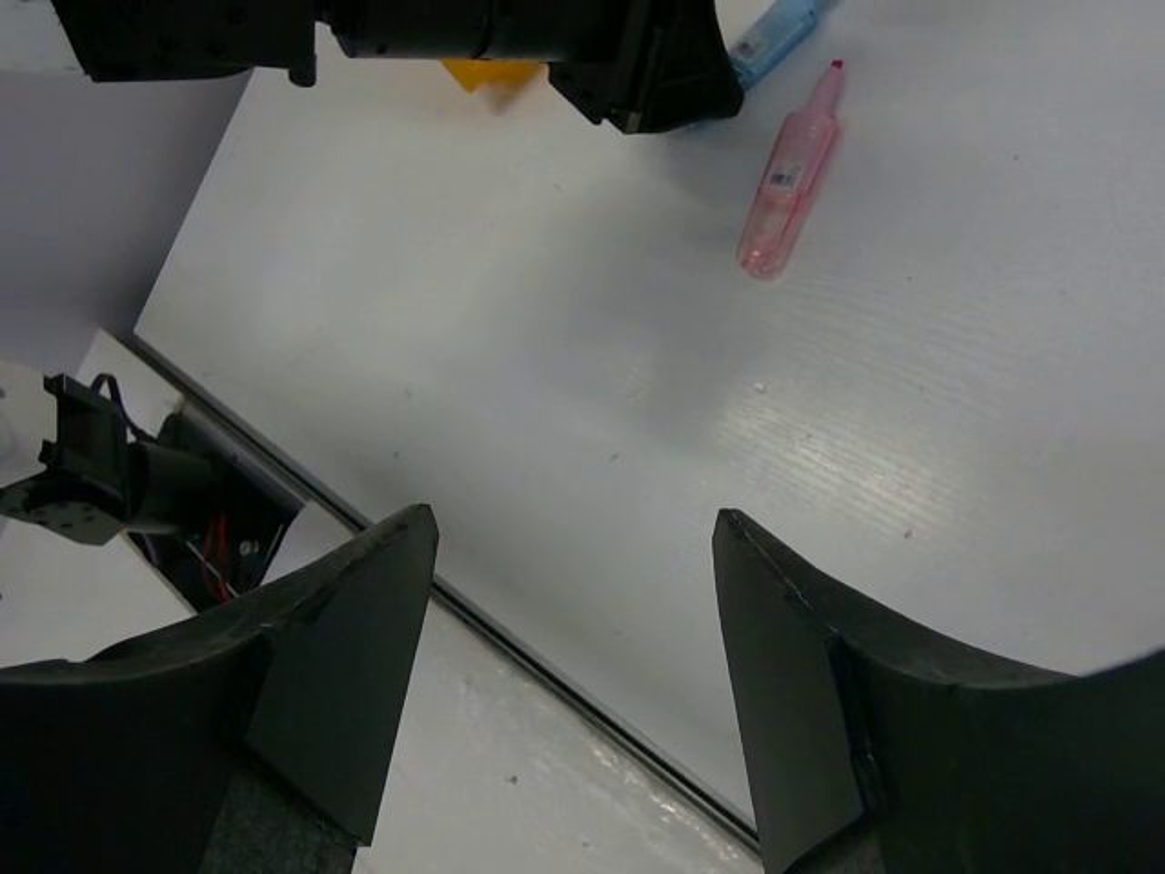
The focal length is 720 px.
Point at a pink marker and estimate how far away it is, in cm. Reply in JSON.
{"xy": [807, 135], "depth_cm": 34.2}
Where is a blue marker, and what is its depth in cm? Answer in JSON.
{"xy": [790, 28], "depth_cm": 36.1}
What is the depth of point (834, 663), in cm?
7.3
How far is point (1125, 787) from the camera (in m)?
0.038
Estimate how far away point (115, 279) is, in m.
0.697
